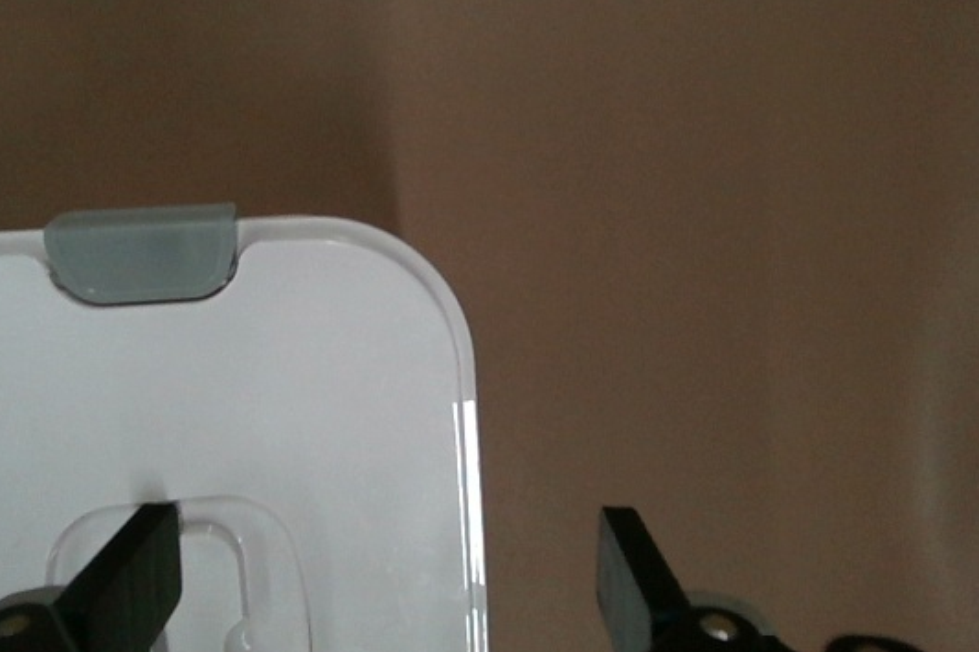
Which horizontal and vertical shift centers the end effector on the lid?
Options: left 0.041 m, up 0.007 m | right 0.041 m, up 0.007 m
left 0.041 m, up 0.007 m
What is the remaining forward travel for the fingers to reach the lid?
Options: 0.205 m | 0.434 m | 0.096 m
0.096 m
